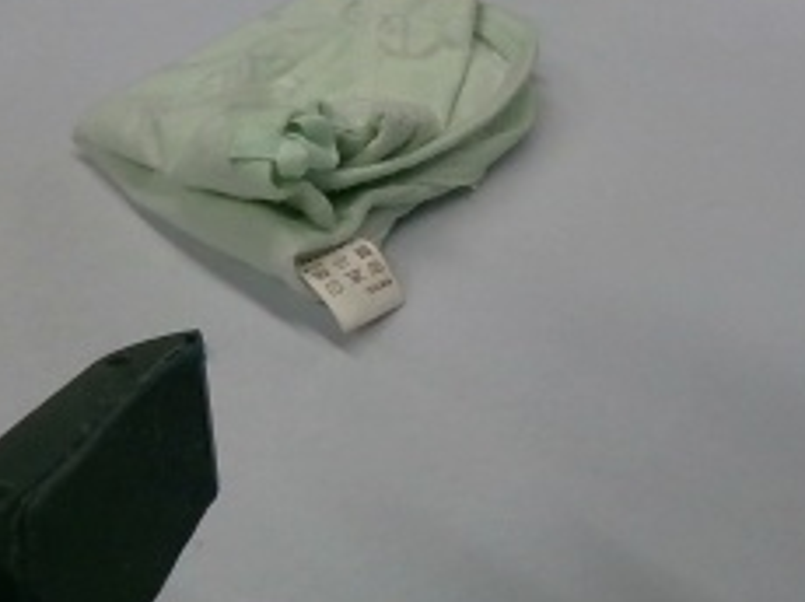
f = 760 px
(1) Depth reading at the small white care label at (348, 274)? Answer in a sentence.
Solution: The camera depth at the small white care label at (348, 274) is 18 cm.
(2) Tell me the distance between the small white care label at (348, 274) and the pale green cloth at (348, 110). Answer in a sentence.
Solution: The direct distance between the small white care label at (348, 274) and the pale green cloth at (348, 110) works out to 5 cm.
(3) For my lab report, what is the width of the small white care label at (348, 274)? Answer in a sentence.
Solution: For the small white care label at (348, 274), the width is 2 cm.
